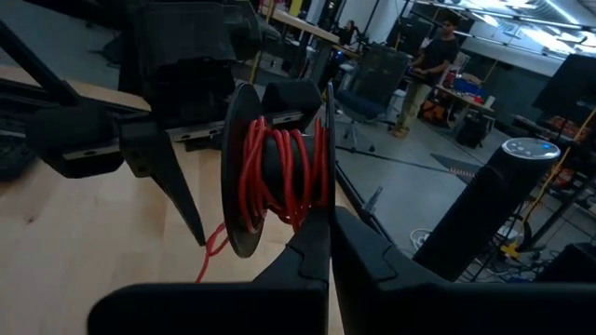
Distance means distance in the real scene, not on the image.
How far is pixel (526, 134) located from pixel (467, 214)?
Answer:
The direct distance between pixel (526, 134) and pixel (467, 214) works out to 208.7 cm.
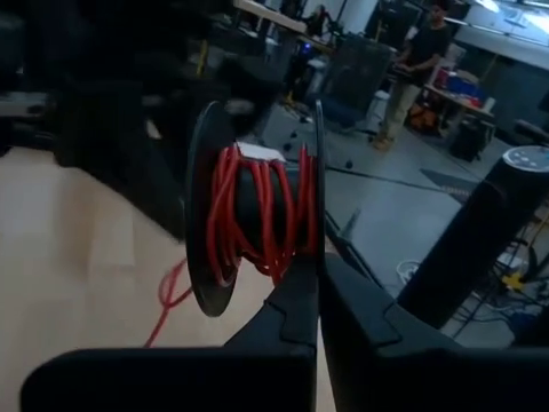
How far is pixel (546, 310) located from pixel (166, 262)?
Answer:
The direct distance between pixel (546, 310) and pixel (166, 262) works out to 191.8 cm.
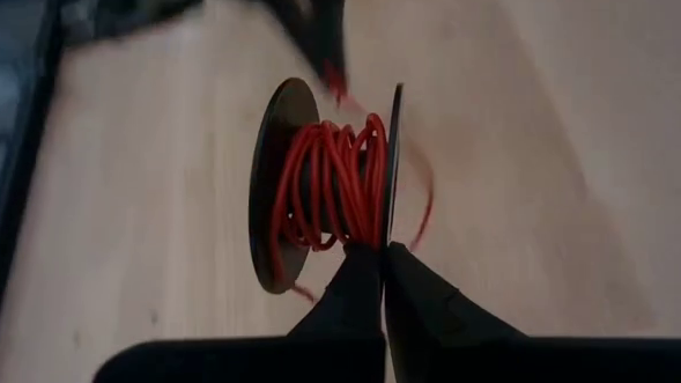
How far is pixel (330, 199) located from pixel (130, 155)?
Answer:
The direct distance between pixel (330, 199) and pixel (130, 155) works out to 32.2 cm.
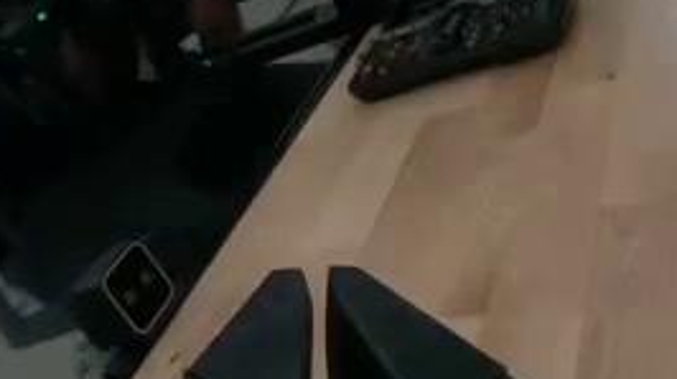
How far is pixel (444, 133) located from pixel (243, 293)?
Answer:
The direct distance between pixel (444, 133) and pixel (243, 293) works out to 16.8 cm.
